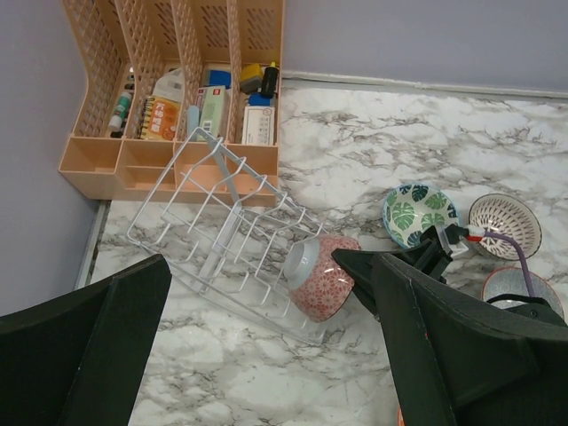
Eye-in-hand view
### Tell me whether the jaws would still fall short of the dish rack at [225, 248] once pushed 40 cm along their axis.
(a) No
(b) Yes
(a)

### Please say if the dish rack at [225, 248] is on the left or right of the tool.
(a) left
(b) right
(a)

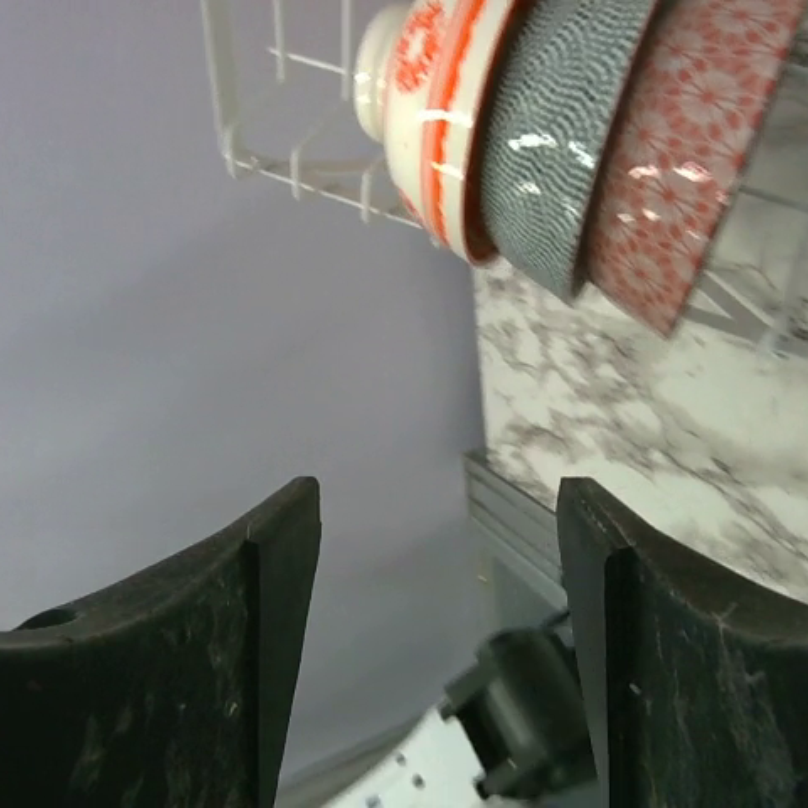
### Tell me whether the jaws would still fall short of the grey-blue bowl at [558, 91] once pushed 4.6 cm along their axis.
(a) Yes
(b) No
(a)

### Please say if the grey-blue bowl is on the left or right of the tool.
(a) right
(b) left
(a)

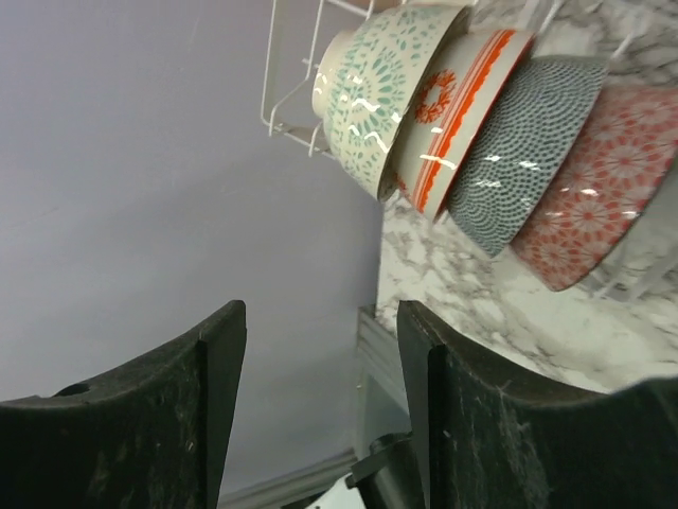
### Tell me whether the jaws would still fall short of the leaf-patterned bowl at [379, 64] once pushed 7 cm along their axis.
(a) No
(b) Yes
(b)

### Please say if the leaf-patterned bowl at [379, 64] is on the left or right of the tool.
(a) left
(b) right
(b)

